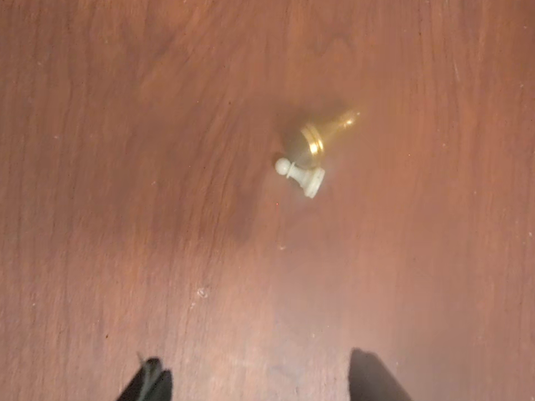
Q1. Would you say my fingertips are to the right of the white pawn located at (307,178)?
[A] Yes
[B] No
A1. [B] No

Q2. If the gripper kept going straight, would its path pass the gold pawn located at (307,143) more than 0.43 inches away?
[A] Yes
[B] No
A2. [A] Yes

